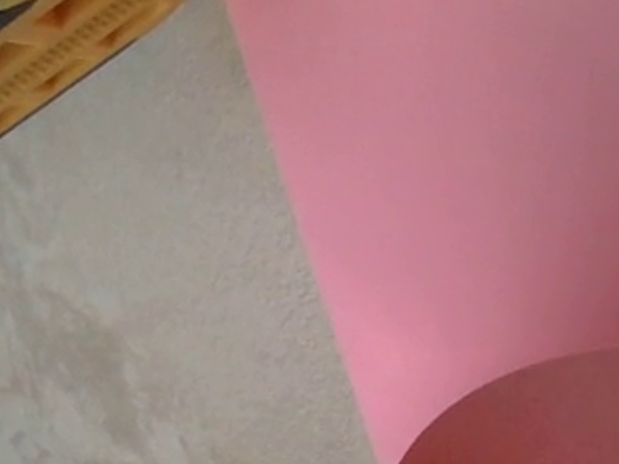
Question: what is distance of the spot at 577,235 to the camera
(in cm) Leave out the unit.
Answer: 8.7

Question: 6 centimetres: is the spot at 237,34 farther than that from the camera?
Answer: Yes.

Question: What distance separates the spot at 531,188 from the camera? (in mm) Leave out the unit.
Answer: 90

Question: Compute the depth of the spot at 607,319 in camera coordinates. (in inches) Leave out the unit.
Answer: 3.5

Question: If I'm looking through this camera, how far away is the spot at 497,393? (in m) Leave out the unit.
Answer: 0.093

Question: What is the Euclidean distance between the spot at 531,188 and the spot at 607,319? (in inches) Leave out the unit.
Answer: 0.7

